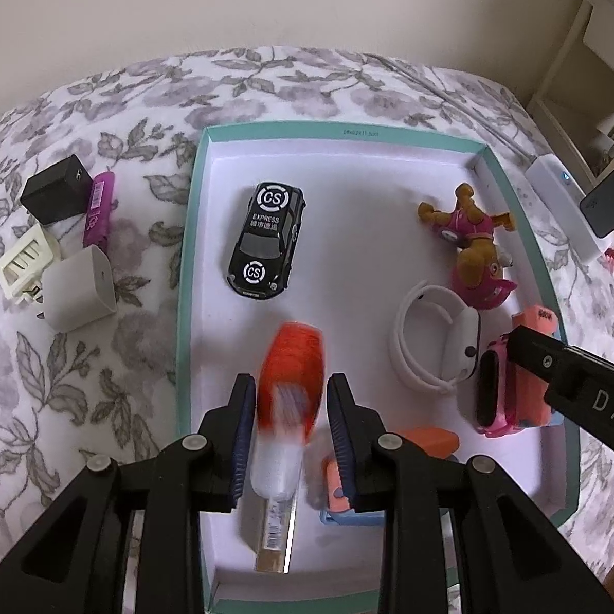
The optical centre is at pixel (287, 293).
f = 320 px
**Question:** Give the position of the white charger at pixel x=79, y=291 in the camera frame (x right, y down, z forward), in inches.
**Answer:** -4.7, -0.3, 6.0

**Question:** With axes x right, y down, z forward, give the vector in inches that goes from the camera to the purple tube.
**Answer:** -5.2, -2.0, 7.3

**Question:** With axes x right, y down, z forward, give the vector in inches that goes from the camera to the black toy car.
**Answer:** -0.5, -1.1, 6.5

